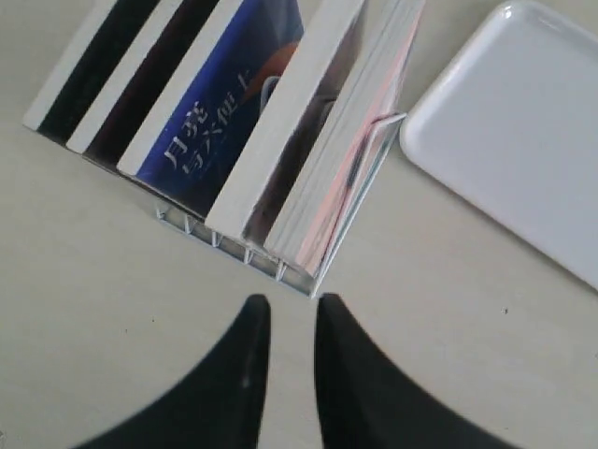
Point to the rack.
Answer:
[281, 267]

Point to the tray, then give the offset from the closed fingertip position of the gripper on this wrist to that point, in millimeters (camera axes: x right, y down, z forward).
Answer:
(523, 123), offset (205, -106, 299)

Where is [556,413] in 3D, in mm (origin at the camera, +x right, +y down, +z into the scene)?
(204, 164, 367)

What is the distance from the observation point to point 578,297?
1.257 ft

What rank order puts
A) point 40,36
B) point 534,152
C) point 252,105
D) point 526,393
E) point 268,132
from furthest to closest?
point 40,36 > point 534,152 > point 526,393 > point 252,105 > point 268,132

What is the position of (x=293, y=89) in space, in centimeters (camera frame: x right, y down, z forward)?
(-0.2, -5.4, 21.7)

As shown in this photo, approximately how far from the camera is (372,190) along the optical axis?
421mm

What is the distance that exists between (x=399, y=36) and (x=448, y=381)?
0.28m

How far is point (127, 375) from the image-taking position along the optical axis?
0.40 m

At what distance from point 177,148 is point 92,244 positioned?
9.68 inches

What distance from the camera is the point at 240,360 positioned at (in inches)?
3.30

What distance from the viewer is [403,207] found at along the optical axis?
1.360 feet

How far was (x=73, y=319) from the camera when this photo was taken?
415 mm

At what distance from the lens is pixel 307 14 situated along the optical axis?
0.47 metres

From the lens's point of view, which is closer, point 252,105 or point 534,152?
point 252,105

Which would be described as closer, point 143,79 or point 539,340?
point 143,79

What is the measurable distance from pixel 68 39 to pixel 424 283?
1.402 feet

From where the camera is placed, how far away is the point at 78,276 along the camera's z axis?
0.42m

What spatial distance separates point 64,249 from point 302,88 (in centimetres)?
32.0
